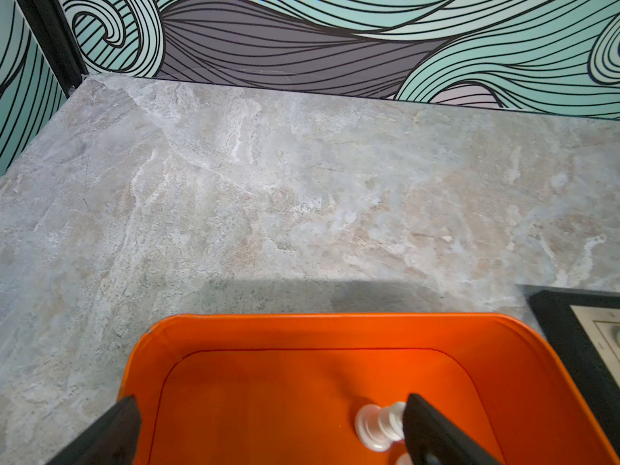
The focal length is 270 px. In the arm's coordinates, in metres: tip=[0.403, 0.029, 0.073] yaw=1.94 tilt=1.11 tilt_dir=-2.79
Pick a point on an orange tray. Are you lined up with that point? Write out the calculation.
Orange tray: at (250, 390)
Going straight down, the gripper lands at: (264, 428)
Error right in the image ≈ -0.007 m
Error up in the image ≈ 0.018 m
Image right, in the arm's axes = (cos(yaw), sin(yaw)) = (cos(1.94), sin(1.94)) = (-0.361, 0.933)
Image up, in the arm's axes = (-sin(yaw), cos(yaw)) = (-0.933, -0.361)
Move = error right × image right + error up × image up = -0.007 × (-0.361, 0.933) + 0.018 × (-0.933, -0.361) = (-0.014, -0.013) m
Target = tip + move = (0.403, 0.029) + (-0.014, -0.013) = (0.389, 0.016) m
Length of the move = √((-0.014)² + (-0.013)²) = 0.019 m
Lined up (within 0.02 m)? 0.019 < 0.02, so yes
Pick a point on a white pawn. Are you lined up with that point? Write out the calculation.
White pawn: at (377, 422)
Going straight down, the gripper lands at: (264, 428)
Error right in the image ≈ 0.055 m
Error up in the image ≈ 0.001 m
Image right, in the arm's axes = (cos(yaw), sin(yaw)) = (cos(1.94), sin(1.94)) = (-0.361, 0.933)
Image up, in the arm's axes = (-sin(yaw), cos(yaw)) = (-0.933, -0.361)
Move = error right × image right + error up × image up = 0.055 × (-0.361, 0.933) + 0.001 × (-0.933, -0.361) = (-0.021, 0.051) m
Target = tip + move = (0.403, 0.029) + (-0.021, 0.051) = (0.382, 0.080) m
Length of the move = √((-0.021)² + 0.051²) = 0.055 m
Lined up (within 0.02 m)? 0.055 ≥ 0.02, so no
